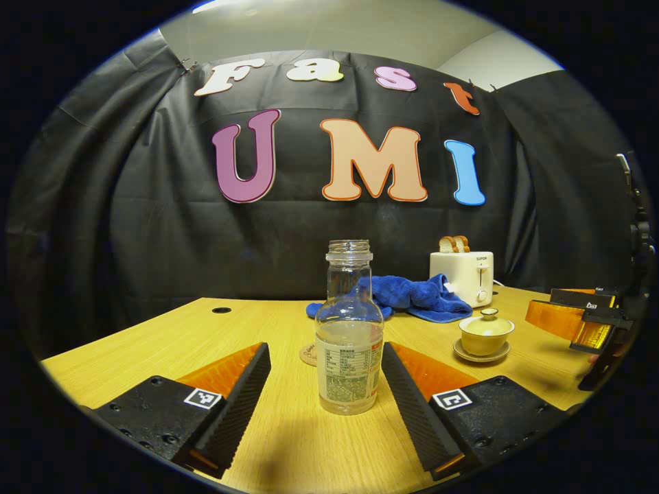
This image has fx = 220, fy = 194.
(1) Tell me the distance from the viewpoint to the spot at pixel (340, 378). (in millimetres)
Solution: 151
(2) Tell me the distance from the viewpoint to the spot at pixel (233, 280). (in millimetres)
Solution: 614
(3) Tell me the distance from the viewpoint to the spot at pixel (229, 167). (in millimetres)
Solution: 589
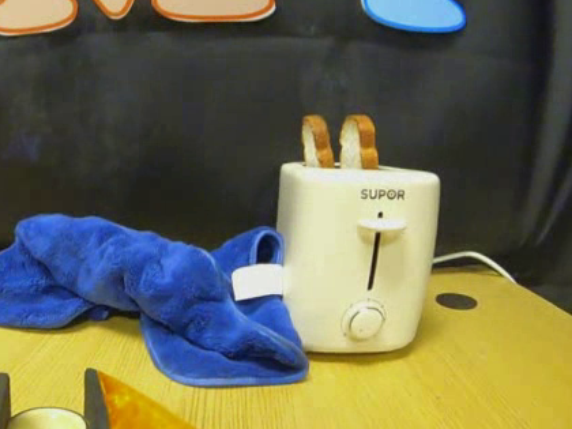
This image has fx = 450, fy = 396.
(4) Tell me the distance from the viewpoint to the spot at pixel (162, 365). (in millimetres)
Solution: 316
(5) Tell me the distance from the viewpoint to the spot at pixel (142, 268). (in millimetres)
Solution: 348
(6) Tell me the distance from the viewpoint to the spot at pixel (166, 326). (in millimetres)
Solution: 358
